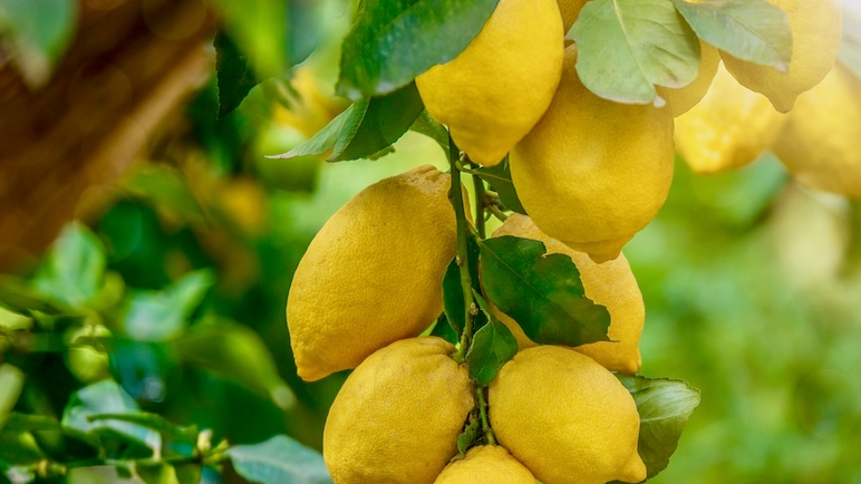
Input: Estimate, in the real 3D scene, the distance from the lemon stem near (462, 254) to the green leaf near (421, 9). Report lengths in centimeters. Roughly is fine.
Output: That's roughly 12 centimeters.
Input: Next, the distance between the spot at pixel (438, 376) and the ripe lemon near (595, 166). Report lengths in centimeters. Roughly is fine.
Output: Around 11 centimeters.
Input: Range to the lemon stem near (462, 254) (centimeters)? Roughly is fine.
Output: Depth: 68 centimeters.
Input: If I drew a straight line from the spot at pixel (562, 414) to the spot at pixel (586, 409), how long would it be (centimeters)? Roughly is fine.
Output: Roughly 1 centimeter in a straight line.
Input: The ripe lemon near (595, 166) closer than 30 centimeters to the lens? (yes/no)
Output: No.
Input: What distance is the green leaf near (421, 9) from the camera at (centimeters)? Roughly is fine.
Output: The depth is 61 centimeters.
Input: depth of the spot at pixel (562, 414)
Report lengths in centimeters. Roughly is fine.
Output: Maybe 65 centimeters.
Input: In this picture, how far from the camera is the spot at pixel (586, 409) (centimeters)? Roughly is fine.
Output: Around 65 centimeters.
